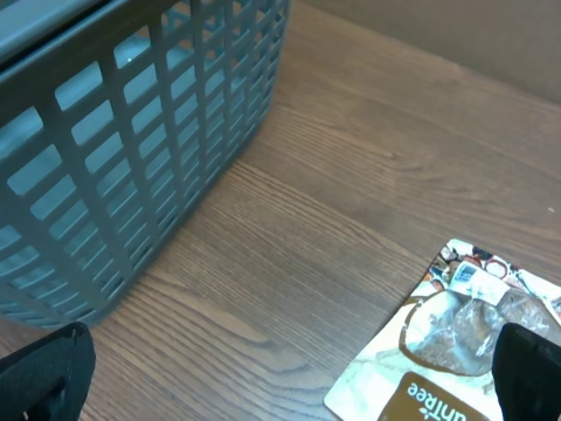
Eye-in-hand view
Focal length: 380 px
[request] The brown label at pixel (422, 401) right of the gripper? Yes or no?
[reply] Yes.
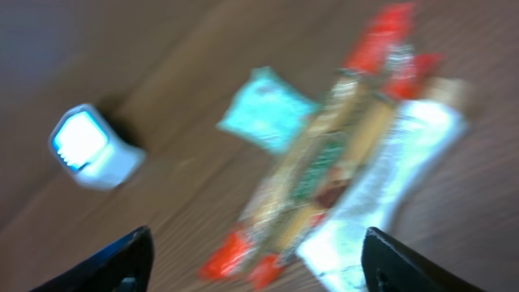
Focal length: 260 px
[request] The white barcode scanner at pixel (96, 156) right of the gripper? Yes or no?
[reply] No.
